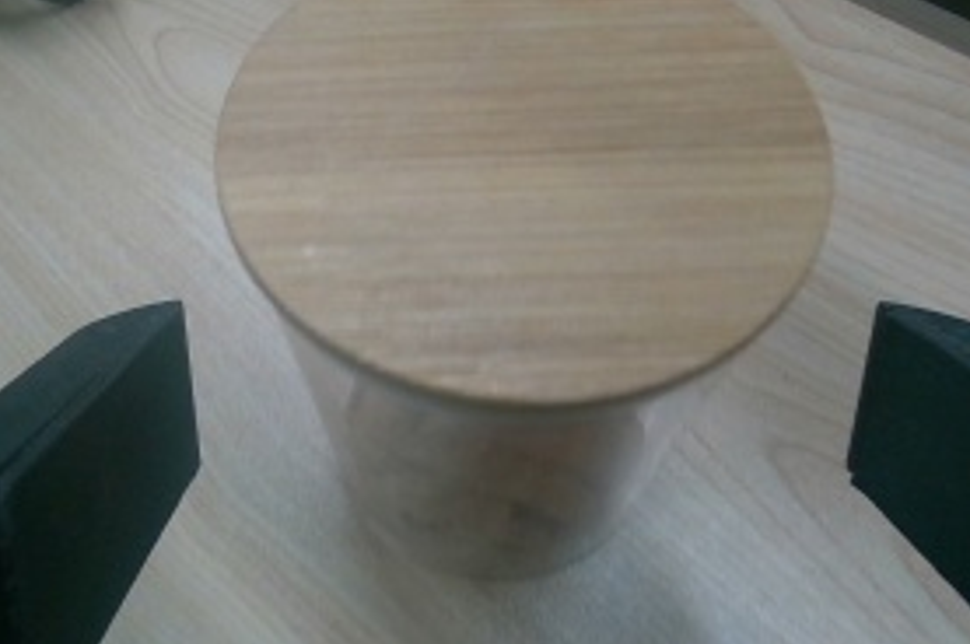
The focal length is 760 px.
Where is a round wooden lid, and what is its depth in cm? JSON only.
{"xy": [523, 159], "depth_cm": 6.6}
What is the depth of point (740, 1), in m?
0.187
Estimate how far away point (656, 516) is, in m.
0.120
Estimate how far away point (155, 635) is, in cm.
11.1
